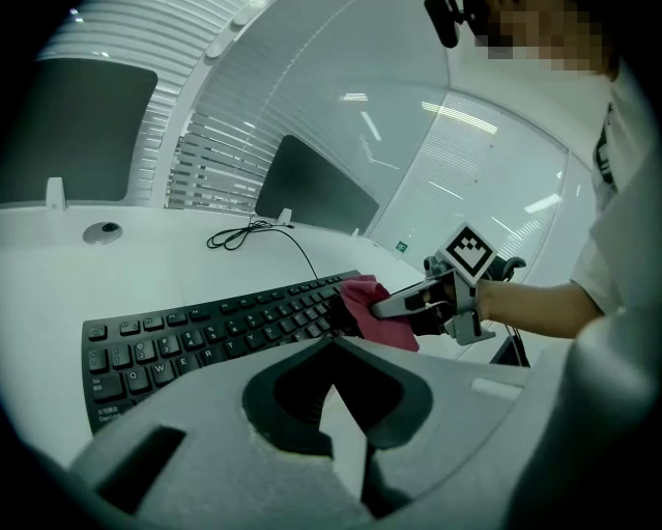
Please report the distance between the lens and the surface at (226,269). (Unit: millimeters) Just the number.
207

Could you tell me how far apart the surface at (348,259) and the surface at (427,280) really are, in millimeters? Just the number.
309

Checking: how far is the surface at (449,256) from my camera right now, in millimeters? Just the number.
172

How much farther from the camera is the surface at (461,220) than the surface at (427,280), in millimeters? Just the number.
679

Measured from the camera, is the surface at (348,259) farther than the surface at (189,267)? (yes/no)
yes

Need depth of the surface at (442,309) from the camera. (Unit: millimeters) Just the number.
202

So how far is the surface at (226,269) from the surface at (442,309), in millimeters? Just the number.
328

